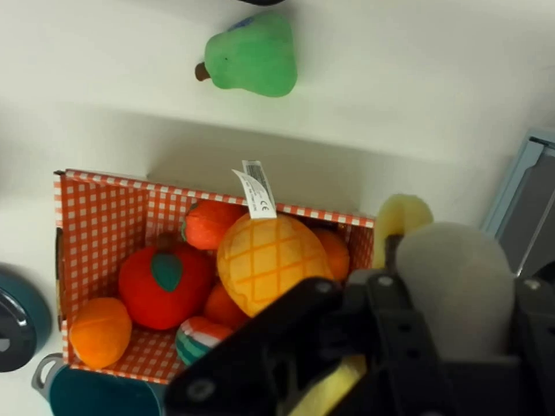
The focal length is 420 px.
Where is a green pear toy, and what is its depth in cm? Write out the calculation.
Position in the image: (257, 55)
Endpoints: (206, 43), (296, 57)
Apparent span = √((296 − 206)² + (57 − 43)²) = 91 px
Physical span ≈ 7.8 cm
Distance from the camera = focal length × physical span ÷ apparent span = 420 × 7.8 ÷ 91 = 36.0 cm
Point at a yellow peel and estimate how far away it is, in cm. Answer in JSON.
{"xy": [407, 210], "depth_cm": 17.8}
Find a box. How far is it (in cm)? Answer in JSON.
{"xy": [104, 214], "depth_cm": 38.3}
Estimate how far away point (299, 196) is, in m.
0.43
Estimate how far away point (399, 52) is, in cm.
38.2
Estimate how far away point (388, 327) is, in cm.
9.8
